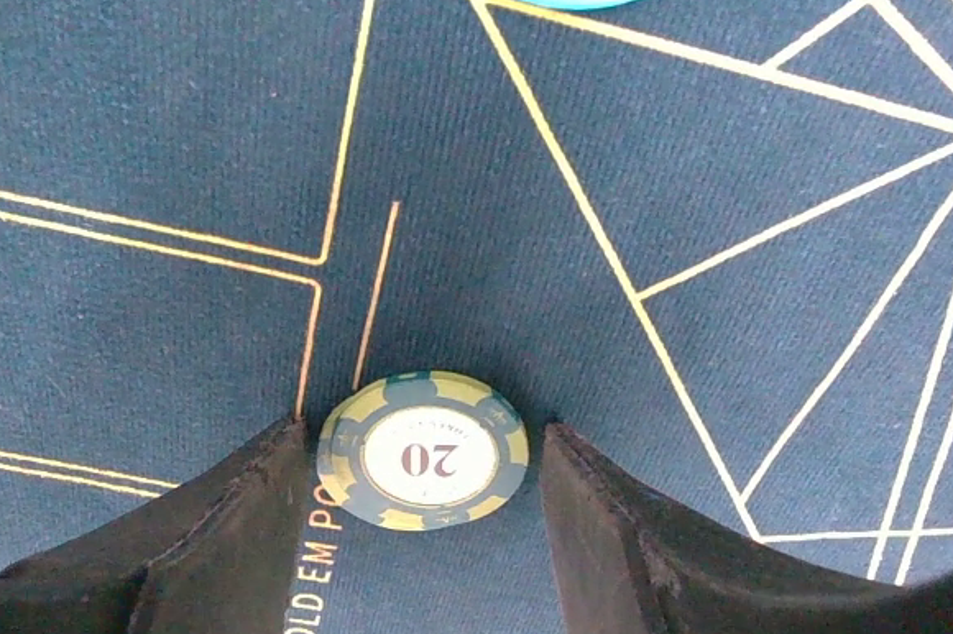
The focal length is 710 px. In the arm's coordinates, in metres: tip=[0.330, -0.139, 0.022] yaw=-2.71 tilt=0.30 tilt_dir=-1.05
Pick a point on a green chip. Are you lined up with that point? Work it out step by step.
Green chip: pixel (423, 441)
Where the gripper would land: (421, 434)
Gap right in the image ≈ 0.001 m
Gap up in the image ≈ 0.004 m
Image right, in the arm's axes = (cos(yaw), sin(yaw)) = (cos(-2.71), sin(-2.71)) = (-0.908, -0.418)
Image up, in the arm's axes = (-sin(yaw), cos(yaw)) = (0.418, -0.908)
Move = gap right × image right + gap up × image up = 0.001 × (-0.908, -0.418) + 0.004 × (0.418, -0.908) = (0.001, -0.004) m
Goal = tip + move = (0.330, -0.139) + (0.001, -0.004) = (0.331, -0.143) m
Length of the move = √(0.001² + (-0.004)²) = 0.004 m
Lined up (within 0.02 m)? 0.004 < 0.02, so yes
